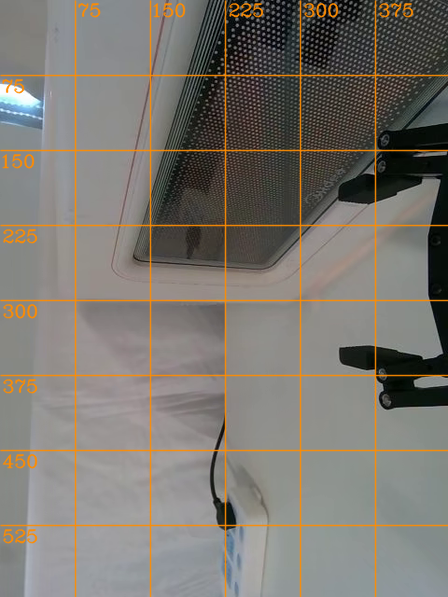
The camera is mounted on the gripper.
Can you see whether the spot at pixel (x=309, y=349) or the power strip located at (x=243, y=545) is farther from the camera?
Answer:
the power strip located at (x=243, y=545)
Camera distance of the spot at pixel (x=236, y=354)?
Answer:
roughly 58.5 centimeters
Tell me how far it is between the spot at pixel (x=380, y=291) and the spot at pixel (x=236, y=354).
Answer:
roughly 31.5 centimeters
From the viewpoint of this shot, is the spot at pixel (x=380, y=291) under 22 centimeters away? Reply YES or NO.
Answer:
NO
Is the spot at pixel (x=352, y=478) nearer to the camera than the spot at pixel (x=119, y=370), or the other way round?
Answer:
the spot at pixel (x=352, y=478)
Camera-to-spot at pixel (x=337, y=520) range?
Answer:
roughly 35.1 centimeters
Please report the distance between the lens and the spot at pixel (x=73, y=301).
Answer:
roughly 61.6 centimeters
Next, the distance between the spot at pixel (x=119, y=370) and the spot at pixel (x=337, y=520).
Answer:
roughly 40.8 centimeters
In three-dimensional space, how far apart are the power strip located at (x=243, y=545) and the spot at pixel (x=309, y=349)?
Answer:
roughly 28.0 centimeters
